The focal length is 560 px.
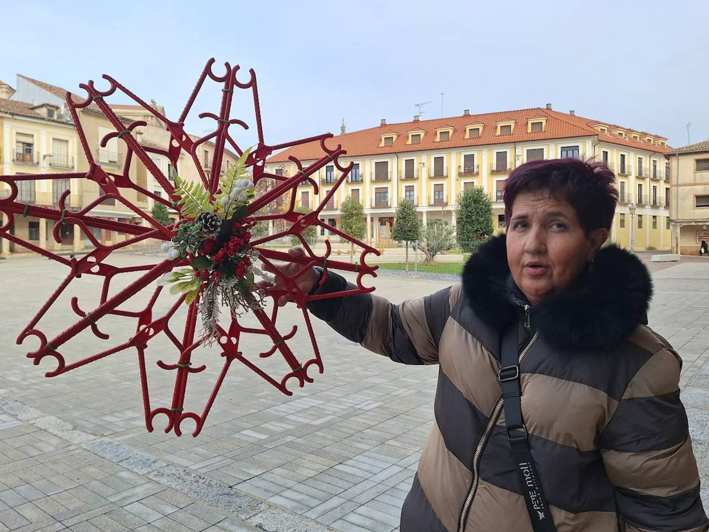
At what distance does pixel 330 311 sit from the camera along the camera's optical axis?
2.13 m

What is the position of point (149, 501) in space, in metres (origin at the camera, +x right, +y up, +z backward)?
(-1.35, -1.55, -3.70)

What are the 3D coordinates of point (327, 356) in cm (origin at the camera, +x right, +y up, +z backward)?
(-40, -137, -847)

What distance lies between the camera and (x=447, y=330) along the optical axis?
191cm

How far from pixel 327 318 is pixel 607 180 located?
42.7 inches

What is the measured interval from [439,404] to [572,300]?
574mm

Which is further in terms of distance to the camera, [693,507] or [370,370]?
[370,370]

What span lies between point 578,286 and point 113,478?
370 centimetres

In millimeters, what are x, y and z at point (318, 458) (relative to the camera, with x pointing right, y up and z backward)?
(-287, -1539, -4517)

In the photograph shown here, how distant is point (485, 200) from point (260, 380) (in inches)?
1043

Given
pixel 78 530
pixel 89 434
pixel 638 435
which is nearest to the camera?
pixel 638 435

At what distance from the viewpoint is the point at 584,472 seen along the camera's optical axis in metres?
1.53

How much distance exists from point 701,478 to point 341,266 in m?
3.36

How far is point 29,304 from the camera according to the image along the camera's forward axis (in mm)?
13765

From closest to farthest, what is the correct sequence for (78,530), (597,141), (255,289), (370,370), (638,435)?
(638,435), (255,289), (78,530), (370,370), (597,141)

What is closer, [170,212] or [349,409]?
[170,212]

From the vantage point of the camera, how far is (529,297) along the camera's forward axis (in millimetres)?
1706

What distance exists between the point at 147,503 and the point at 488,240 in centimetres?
300

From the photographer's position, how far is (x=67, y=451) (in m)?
4.57

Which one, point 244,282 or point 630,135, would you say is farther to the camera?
point 630,135

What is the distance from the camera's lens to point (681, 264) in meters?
30.9

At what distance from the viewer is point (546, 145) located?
4816cm

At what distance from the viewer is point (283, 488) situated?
3947mm
